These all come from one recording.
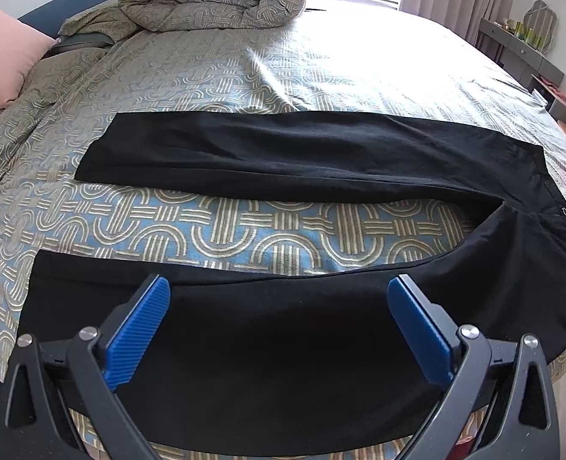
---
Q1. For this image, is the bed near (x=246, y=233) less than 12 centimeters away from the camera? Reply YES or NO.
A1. NO

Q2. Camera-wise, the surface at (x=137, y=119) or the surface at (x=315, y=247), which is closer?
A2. surface at (x=315, y=247)

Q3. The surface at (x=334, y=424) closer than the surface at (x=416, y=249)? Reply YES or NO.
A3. YES

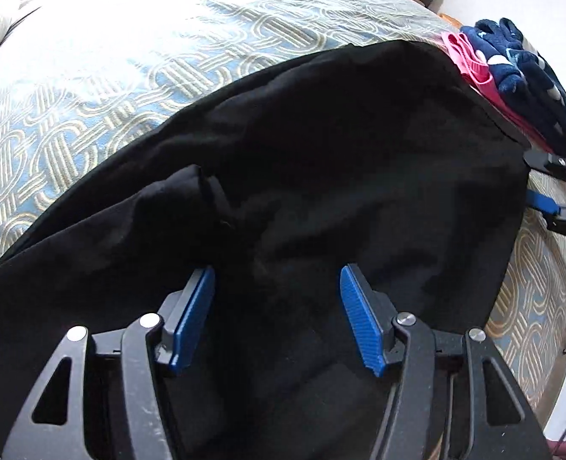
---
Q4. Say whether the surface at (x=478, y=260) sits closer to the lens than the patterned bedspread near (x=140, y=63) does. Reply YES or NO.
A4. YES

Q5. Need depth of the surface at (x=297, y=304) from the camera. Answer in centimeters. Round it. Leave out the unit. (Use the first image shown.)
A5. 18

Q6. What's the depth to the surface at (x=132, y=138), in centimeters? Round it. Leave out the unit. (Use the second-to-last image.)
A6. 32

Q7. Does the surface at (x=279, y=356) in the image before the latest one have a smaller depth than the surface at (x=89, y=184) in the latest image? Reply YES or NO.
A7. NO

